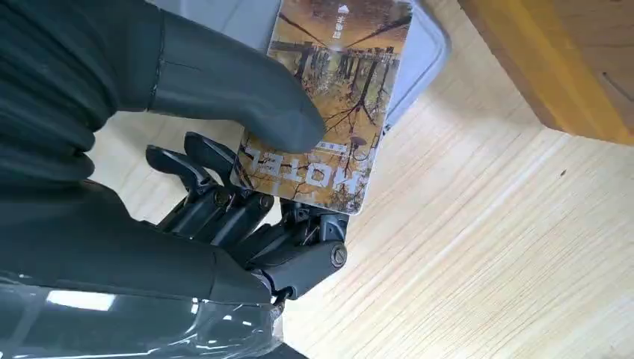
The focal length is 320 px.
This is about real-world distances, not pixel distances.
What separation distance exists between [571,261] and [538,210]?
0.205ft

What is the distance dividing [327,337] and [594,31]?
0.732 feet

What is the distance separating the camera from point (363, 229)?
0.20m

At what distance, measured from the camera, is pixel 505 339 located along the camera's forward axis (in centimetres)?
26.2

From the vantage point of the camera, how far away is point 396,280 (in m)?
0.22

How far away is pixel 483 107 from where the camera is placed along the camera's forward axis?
0.616 ft

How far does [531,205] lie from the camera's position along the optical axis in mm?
219

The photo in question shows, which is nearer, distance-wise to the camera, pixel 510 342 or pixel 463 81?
pixel 463 81

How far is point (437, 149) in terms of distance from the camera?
192 mm

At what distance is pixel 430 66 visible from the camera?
152mm

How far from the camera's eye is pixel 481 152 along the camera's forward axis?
19.8 cm

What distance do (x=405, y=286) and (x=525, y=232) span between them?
3.68 inches

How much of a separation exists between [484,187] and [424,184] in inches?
1.69

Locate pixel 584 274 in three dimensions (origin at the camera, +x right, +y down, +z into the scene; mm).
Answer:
(210, 73, 252)

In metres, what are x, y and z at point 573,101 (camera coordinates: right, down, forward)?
(0.128, -0.040, 0.160)

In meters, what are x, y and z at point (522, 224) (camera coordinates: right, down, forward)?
(0.143, 0.029, 0.224)

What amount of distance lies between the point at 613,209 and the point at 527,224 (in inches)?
2.73

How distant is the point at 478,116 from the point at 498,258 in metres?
0.11

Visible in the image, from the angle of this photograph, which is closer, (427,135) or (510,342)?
(427,135)

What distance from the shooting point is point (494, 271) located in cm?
23.5
